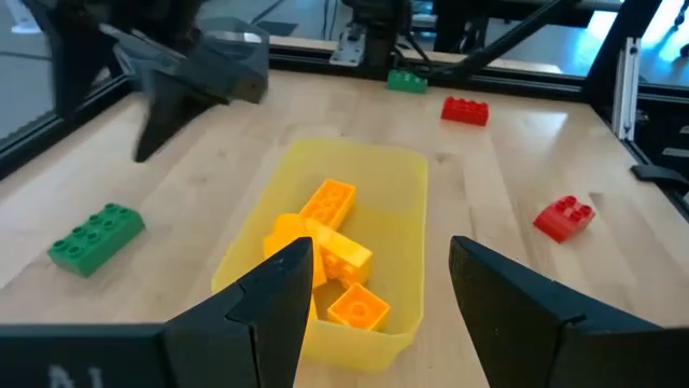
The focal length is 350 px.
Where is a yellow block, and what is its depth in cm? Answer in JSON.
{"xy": [328, 205], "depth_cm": 32.4}
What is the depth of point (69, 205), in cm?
33.4
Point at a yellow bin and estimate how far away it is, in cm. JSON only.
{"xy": [385, 170], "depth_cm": 32.9}
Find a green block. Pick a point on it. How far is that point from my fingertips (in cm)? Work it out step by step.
Where the fingertips would meet: at (379, 258), depth ≈ 11.0 cm
Green block: at (80, 252), depth ≈ 26.7 cm
Forward = object depth − fingertip depth = 26.7 − 11.0 = 15.7 cm
Right of the fingertips ≈ -21.7 cm
Down from the fingertips ≈ 2.4 cm
Total distance = √(forward² + right² + down²) = √(15.7² + (-21.7)² + 2.4²) = 26.9 cm
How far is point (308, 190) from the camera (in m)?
0.352
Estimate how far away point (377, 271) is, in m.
0.294
